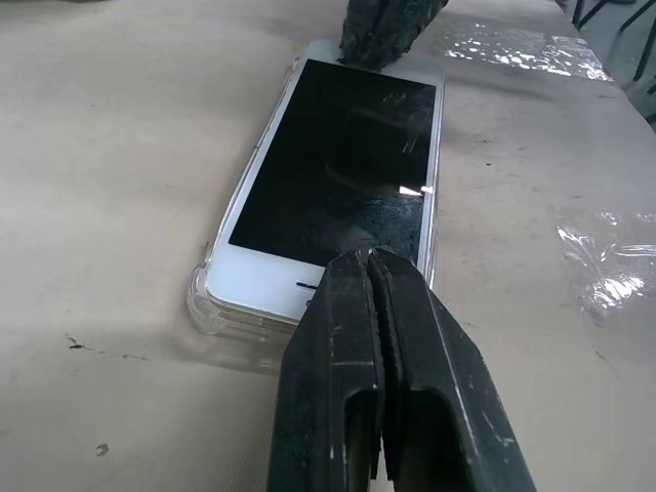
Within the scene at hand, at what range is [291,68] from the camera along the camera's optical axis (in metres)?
0.176

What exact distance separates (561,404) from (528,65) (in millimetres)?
179

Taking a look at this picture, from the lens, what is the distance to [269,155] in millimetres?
129

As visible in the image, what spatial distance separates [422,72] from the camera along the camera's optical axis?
0.554ft

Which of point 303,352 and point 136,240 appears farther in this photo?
point 136,240

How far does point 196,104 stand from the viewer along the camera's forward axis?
0.506ft

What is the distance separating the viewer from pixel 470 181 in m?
0.146

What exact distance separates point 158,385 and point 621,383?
0.381 feet

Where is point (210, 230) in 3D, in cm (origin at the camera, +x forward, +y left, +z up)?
(11.9, 3.5, 0.5)

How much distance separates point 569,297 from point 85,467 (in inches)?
5.12

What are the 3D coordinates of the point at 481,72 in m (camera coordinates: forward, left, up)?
(0.196, -0.074, 0.086)

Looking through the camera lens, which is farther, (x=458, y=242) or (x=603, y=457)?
(x=458, y=242)

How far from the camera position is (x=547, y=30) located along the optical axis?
23.7 centimetres

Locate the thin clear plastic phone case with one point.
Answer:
(206, 309)

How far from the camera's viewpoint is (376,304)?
74mm

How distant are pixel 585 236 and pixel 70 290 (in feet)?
0.518

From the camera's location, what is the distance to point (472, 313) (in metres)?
0.112

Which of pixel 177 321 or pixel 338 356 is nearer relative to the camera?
pixel 338 356
